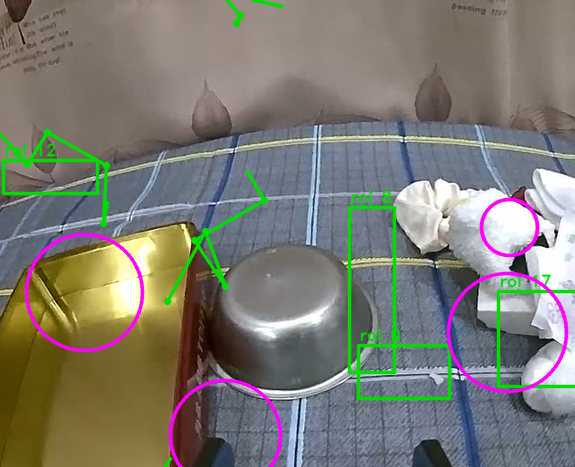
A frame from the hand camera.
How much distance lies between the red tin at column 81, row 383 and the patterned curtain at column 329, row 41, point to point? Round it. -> Around 0.45 m.
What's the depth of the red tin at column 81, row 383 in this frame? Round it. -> Around 0.27 m.
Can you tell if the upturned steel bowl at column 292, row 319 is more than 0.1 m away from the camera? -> Yes.
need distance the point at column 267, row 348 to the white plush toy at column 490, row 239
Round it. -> Around 0.16 m.
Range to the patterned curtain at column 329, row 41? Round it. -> Around 0.47 m.
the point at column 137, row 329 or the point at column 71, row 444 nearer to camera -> The point at column 71, row 444.
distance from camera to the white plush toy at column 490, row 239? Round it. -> Around 0.25 m.
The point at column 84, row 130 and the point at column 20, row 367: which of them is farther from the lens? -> The point at column 84, row 130.
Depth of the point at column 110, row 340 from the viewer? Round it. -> Around 0.30 m.
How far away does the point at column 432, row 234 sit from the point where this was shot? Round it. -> Around 0.33 m.
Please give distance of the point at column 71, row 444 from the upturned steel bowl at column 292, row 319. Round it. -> Around 0.18 m.
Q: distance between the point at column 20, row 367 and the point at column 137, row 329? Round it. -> Around 0.12 m.
